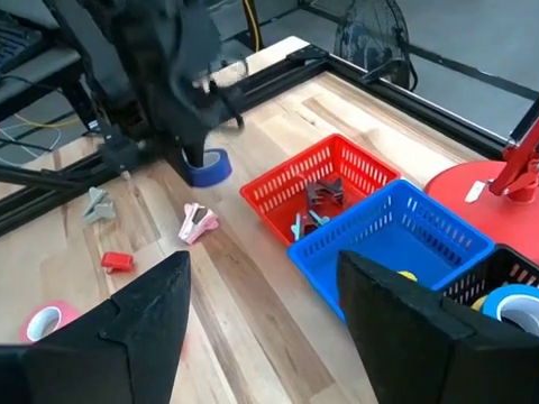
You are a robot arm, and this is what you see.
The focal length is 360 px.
up or down, end-effector frame, gripper line to the tape seen at (521, 304), how far -> Shift 12.5 cm down to line up.
How far away from the viewer does the tape seen at (521, 304) sit? -> Somewhere near 29.0 cm.
Relative to the gripper, is the tape seen at (521, 304) on the left? -> no
